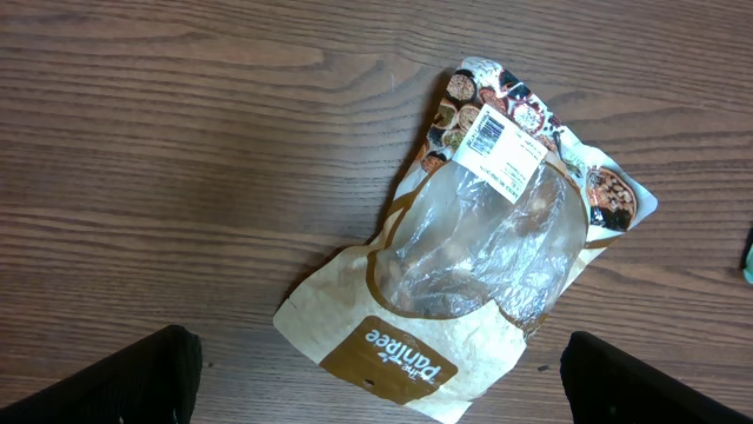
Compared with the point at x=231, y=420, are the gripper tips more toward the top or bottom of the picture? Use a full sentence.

The gripper tips are nearer the top of the picture than the point at x=231, y=420.

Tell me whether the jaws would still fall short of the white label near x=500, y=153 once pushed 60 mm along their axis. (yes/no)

Yes.

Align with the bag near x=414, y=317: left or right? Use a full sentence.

In this image, the bag near x=414, y=317 sits on the gripper's right.

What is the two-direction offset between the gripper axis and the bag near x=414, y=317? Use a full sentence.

The alignment correction needed for the bag near x=414, y=317 in the gripper's own frame is 2.2 cm right and 7.9 cm down.

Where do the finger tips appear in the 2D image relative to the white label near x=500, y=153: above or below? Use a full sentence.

In the 2D image, the finger tips are below the white label near x=500, y=153.

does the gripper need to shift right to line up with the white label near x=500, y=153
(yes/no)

Yes.

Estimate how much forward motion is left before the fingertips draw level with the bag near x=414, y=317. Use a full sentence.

Depth-wise, along the approach, the bag near x=414, y=317 lies in front of the fingers by 10.2 cm.

